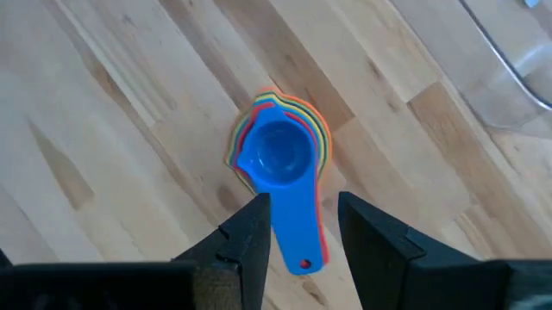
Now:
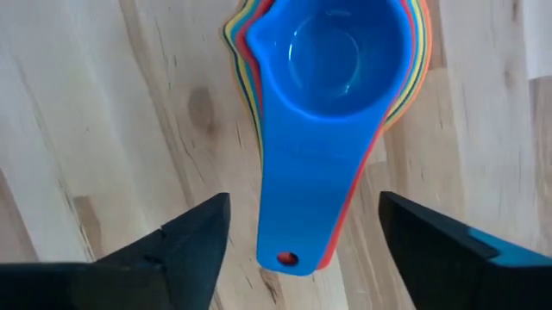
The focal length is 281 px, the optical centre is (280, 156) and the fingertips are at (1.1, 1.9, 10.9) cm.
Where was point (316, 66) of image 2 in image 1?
[274, 161]
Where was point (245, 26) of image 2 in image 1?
[235, 158]
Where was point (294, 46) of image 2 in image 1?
[261, 157]
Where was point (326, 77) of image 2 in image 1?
[281, 163]
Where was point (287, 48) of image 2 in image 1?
[258, 160]
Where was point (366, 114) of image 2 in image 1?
[305, 176]
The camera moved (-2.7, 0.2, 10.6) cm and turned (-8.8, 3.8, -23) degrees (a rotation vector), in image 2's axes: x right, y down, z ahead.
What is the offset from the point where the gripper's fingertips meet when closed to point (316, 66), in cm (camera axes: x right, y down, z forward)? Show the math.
Same point in image 1: (274, 161)
Lens distortion: small
With the camera's turn undone = (274, 161) rotated by (8.8, -3.8, 23) degrees = (263, 112)
Disparity in x = 263 − 316 = -53 px
Pixels from centre = 263 − 280 = -17 px
Depth = (focal length × move right − pixels from centre × move ahead) / disparity = (281 × (-2.7) − (-17) × 10.6) / (-53) = (-758.7 − (-180.2)) / (-53) = -578.5 / (-53) = 10.9 cm
Right of the camera = (x − centre x) × depth / focal length = (316 − 280) × 10.9 / 281 = 1.4 cm
Down from the camera = (y − centre y) × depth / focal length = (66 − 156) × 10.9 / 281 = -3.5 cm
From the fingertips = (right, down, depth) − fingertips = (1.4, -3.5, 10.9) − (1.1, 1.9, 10.9) = (0.3, -5.4, 0.0) cm
Would closing now pinch that exact spot? no
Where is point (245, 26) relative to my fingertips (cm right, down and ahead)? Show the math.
Same point in image 1: (235, 158)
Lens distortion: small
With the camera's turn undone = (235, 158) rotated by (8.8, -3.8, 23) degrees = (227, 93)
Disparity in y = 93 − 26 = 67 px
Pixels from centre = 93 − 156 = -63 px
Depth = (focal length × move down − pixels from centre × move ahead) / disparity = (281 × 0.2 − (-63) × 10.6) / 67 = (56.2 − (-667.8)) / 67 = 724 / 67 = 10.8 cm
Right of the camera = (x − centre x) × depth / focal length = (245 − 280) × 10.8 / 281 = -1.3 cm
Down from the camera = (y − centre y) × depth / focal length = (26 − 156) × 10.8 / 281 = -5.0 cm
From the fingertips = (right, down, depth) − fingertips = (-1.3, -5.0, 10.8) − (1.1, 1.9, 10.9) = (-2.4, -6.9, -0.1) cm
Would closing now pinch that exact spot? no
